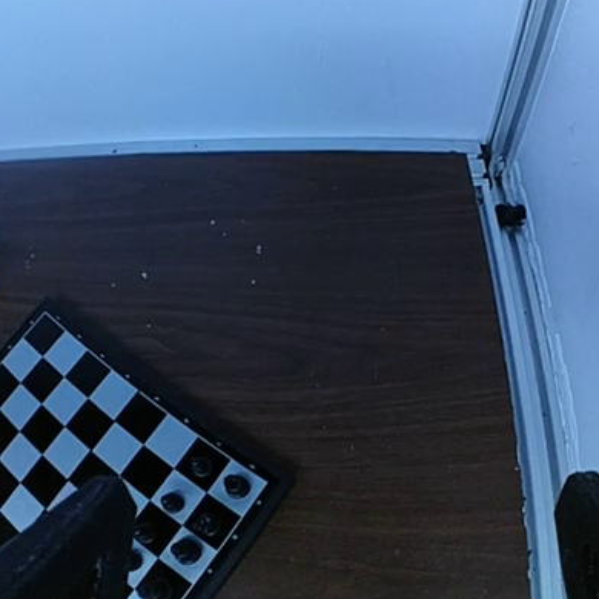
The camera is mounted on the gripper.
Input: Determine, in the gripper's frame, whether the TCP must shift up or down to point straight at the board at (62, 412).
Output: down
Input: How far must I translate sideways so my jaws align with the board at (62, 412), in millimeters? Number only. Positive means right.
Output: -229
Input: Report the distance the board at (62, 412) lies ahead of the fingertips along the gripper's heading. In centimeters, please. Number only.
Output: 21.9
